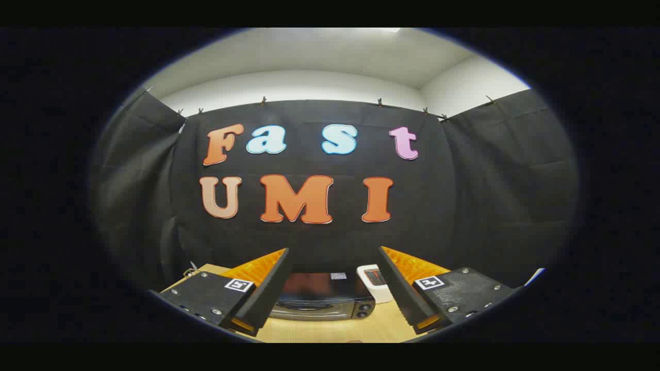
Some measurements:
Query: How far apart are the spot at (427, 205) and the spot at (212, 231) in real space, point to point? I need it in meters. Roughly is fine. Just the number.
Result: 1.24
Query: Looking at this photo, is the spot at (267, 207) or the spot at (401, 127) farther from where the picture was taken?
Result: spot at (401, 127)
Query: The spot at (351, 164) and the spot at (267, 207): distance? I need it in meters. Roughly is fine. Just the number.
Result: 0.49
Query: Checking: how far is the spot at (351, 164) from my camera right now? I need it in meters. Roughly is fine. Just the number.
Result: 0.84
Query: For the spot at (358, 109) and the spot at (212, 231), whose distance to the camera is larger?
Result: spot at (358, 109)
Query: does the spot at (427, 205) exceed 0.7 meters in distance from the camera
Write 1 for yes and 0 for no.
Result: 1
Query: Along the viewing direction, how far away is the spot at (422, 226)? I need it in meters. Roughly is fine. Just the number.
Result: 0.87
